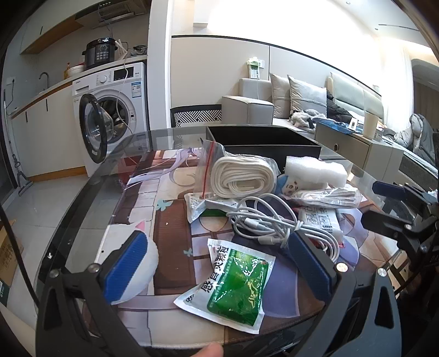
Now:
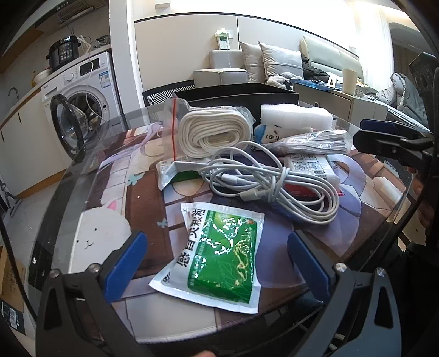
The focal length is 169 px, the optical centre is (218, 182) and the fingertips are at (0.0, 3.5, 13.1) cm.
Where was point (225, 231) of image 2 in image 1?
[243, 268]
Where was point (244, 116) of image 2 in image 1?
[271, 167]
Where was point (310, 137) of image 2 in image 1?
[324, 194]
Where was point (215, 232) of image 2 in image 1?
[235, 268]
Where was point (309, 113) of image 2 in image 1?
[328, 170]
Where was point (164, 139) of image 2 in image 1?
[197, 176]
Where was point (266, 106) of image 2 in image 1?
[291, 158]
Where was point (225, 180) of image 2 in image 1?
[247, 224]
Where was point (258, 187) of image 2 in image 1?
[274, 234]
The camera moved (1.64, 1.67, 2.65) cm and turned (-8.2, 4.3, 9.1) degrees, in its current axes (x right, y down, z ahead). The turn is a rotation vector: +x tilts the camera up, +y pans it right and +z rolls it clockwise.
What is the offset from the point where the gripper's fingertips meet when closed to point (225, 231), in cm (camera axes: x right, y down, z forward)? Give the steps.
In image 1: (243, 268)
Lens distortion: too large to triangulate
Estimated depth ≈ 11.7 cm
Right of the camera = (x - centre x) * depth / focal length = (225 - 218) * 11.7 / 169 = 0.5 cm
Down from the camera = (y - centre y) * depth / focal length = (231 - 182) * 11.7 / 169 = 3.4 cm
Offset = (right, down, depth) - fingertips = (0.5, 3.4, 11.7) - (0.0, 3.5, 13.1) = (0.5, -0.1, -1.4) cm
Between the fingers? yes
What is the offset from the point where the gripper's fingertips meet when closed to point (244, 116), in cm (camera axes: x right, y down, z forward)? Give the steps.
In image 1: (271, 167)
Lens distortion: too large to triangulate
Estimated depth ≈ 17.7 cm
Right of the camera ≈ 3.0 cm
Down from the camera ≈ -7.5 cm
Offset = (right, down, depth) - fingertips = (3.0, -7.5, 17.7) - (0.0, 3.5, 13.1) = (3.0, -11.0, 4.6) cm
Between the fingers? no
